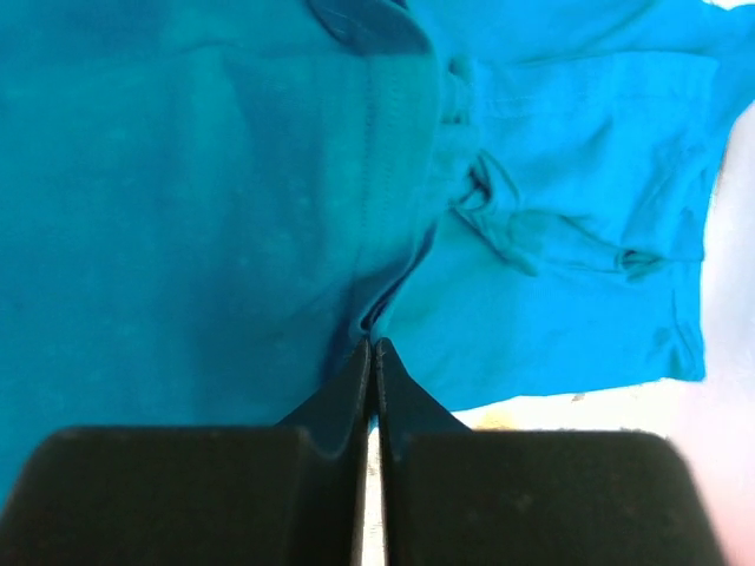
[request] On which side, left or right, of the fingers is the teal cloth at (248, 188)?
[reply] left
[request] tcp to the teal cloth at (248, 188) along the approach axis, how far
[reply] 3.2 centimetres
